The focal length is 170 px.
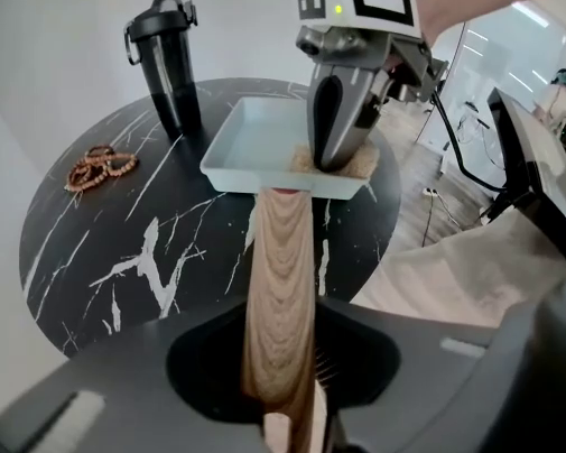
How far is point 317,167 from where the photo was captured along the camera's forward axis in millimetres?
175

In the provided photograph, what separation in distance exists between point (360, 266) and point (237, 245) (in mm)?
108

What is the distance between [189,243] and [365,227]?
0.167 meters

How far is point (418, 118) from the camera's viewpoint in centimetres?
205.9

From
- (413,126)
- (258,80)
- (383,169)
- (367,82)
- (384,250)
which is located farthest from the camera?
(413,126)

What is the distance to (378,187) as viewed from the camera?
0.192 metres

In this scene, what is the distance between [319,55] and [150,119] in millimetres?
388

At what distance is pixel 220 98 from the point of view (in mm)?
339

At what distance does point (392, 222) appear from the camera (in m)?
0.165

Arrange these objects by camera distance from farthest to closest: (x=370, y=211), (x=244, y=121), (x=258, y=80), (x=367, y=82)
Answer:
(x=258, y=80) > (x=244, y=121) > (x=370, y=211) > (x=367, y=82)

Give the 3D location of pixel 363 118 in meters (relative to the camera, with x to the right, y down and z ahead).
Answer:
(0.068, -0.088, 0.116)

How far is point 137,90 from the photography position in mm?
455

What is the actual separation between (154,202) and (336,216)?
0.198m

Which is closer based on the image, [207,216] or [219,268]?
[219,268]

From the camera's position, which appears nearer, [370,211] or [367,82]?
[367,82]

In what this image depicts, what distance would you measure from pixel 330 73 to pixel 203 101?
1.177 ft

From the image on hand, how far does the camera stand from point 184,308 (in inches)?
4.39

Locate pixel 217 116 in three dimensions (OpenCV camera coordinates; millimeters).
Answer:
(-128, -215, 277)

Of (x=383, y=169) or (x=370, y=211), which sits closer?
(x=370, y=211)

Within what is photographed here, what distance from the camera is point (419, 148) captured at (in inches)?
58.99

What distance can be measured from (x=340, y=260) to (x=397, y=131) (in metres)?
2.330

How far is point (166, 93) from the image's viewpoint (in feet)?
0.566

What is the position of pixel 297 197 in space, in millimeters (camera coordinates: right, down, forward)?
(10, -20, 118)
